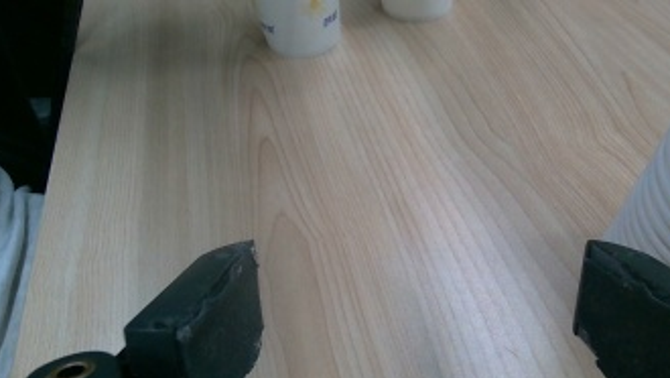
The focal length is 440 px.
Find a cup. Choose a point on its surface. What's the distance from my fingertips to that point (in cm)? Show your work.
Where the fingertips would meet: at (417, 269), depth ~ 11.2 cm
Cup: at (301, 23), depth ~ 28.9 cm
Forward = object depth - fingertip depth = 28.9 - 11.2 = 17.7 cm
Right of the fingertips ~ -6.2 cm
Down from the fingertips ~ -15.1 cm
Total distance = sqrt(forward**2 + right**2 + down**2) = sqrt(17.7**2 + (-6.2)**2 + (-15.1)**2) = 24.1 cm
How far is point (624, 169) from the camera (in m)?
0.231
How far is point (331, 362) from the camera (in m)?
0.183
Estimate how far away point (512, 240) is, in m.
0.210
